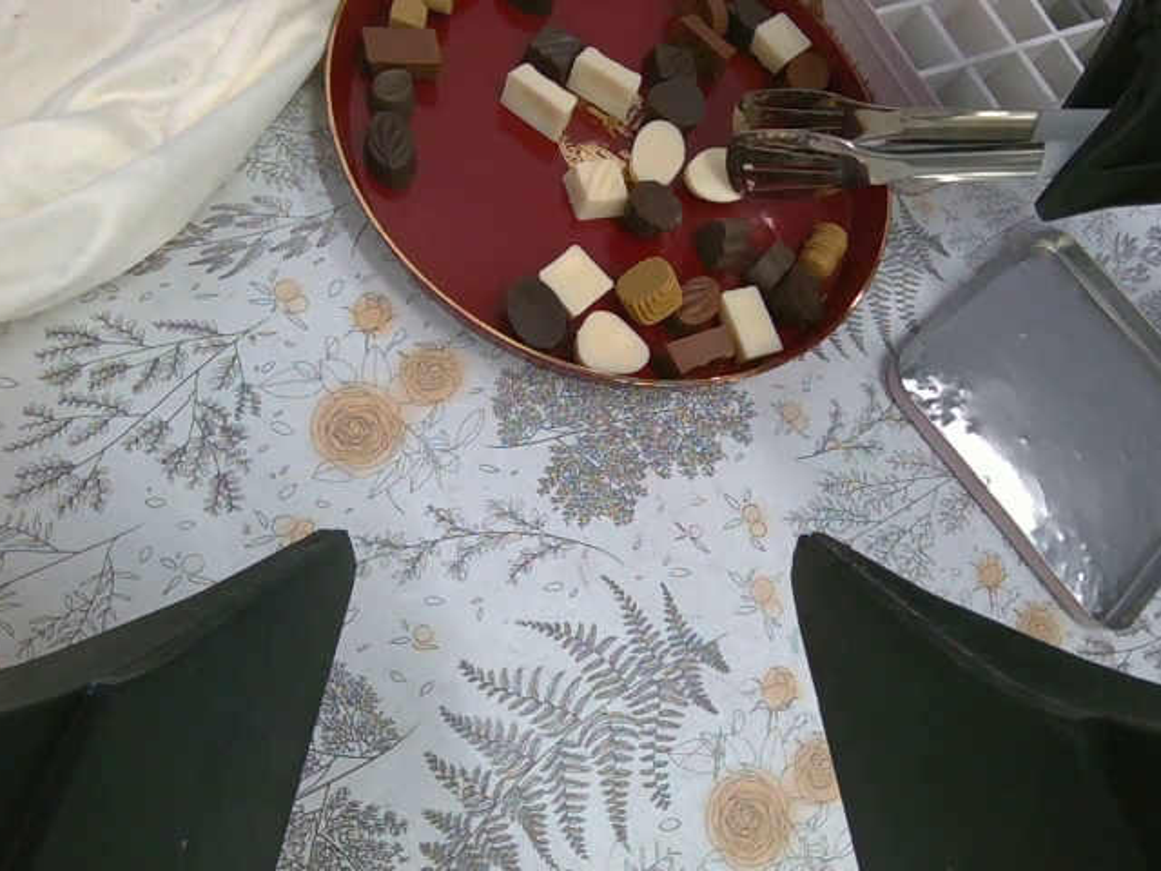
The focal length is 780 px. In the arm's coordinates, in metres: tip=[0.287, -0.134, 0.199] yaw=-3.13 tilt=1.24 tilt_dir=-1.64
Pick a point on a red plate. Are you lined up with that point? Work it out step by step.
Red plate: at (476, 225)
Where the gripper would land if lowered vertically: (462, 646)
Error right in the picture ≈ -0.007 m
Error up in the picture ≈ 0.197 m
Picture right, in the arm's axes = (cos(yaw), sin(yaw)) = (cos(-3.13), sin(-3.13)) = (-1.000, -0.012)
Picture up, in the arm's axes = (-sin(yaw), cos(yaw)) = (0.012, -1.000)
Move = error right × picture right + error up × picture up = -0.007 × (-1.000, -0.012) + 0.197 × (0.012, -1.000) = (0.009, -0.197) m
Goal = tip + move = (0.287, -0.134) + (0.009, -0.197) = (0.296, -0.331) m
Distance to move = √(0.009² + (-0.197)²) = 0.197 m
Lined up (within 0.02 m)? 0.197 ≥ 0.02, so no
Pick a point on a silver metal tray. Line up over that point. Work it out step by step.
Silver metal tray: at (1091, 443)
Where the gripper would land if lowered vertically: (462, 646)
Error right in the picture ≈ 0.349 m
Error up in the picture ≈ 0.122 m
Picture right, in the arm's axes = (cos(yaw), sin(yaw)) = (cos(-3.13), sin(-3.13)) = (-1.000, -0.012)
Picture up, in the arm's axes = (-sin(yaw), cos(yaw)) = (0.012, -1.000)
Move = error right × picture right + error up × picture up = 0.349 × (-1.000, -0.012) + 0.122 × (0.012, -1.000) = (-0.348, -0.126) m
Goal = tip + move = (0.287, -0.134) + (-0.348, -0.126) = (-0.061, -0.260) m
Distance to move = √((-0.348)² + (-0.126)²) = 0.370 m
Already lined up (within 0.02 m)? 0.370 ≥ 0.02, so no
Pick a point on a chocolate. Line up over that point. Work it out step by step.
Chocolate: at (390, 140)
Where the gripper would land if lowered vertically: (462, 646)
Error right in the picture ≈ -0.050 m
Error up in the picture ≈ 0.227 m
Picture right, in the arm's axes = (cos(yaw), sin(yaw)) = (cos(-3.13), sin(-3.13)) = (-1.000, -0.012)
Picture up, in the arm's axes = (-sin(yaw), cos(yaw)) = (0.012, -1.000)
Move = error right × picture right + error up × picture up = -0.050 × (-1.000, -0.012) + 0.227 × (0.012, -1.000) = (0.053, -0.226) m
Goal = tip + move = (0.287, -0.134) + (0.053, -0.226) = (0.340, -0.360) m
Distance to move = √(0.053² + (-0.226)²) = 0.232 m
Already lined up (within 0.02 m)? 0.232 ≥ 0.02, so no
